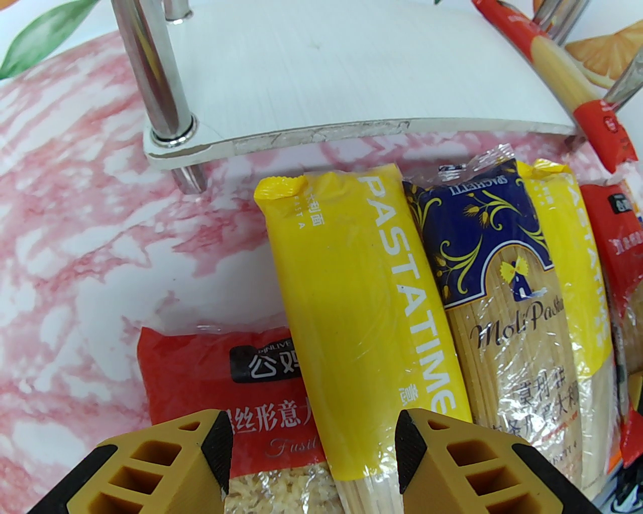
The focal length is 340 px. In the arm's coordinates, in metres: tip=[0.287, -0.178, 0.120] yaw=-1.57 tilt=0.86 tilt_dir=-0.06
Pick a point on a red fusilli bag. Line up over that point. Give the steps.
Red fusilli bag: at (200, 371)
Where the gripper would land: (285, 405)
Offset right in the image ≈ -0.044 m
Offset up in the image ≈ 0.016 m
Image right, in the arm's axes = (cos(yaw), sin(yaw)) = (cos(-1.57), sin(-1.57)) = (0.001, -1.000)
Image up, in the arm's axes = (-sin(yaw), cos(yaw)) = (1.000, 0.001)
Move = offset right × image right + offset up × image up = -0.044 × (0.001, -1.000) + 0.016 × (1.000, 0.001) = (0.016, 0.044) m
Target = tip + move = (0.287, -0.178) + (0.016, 0.044) = (0.303, -0.134) m
Length of the move = √(0.016² + 0.044²) = 0.047 m
Lined up before the move (within 0.02 m)? 0.047 ≥ 0.02, so no
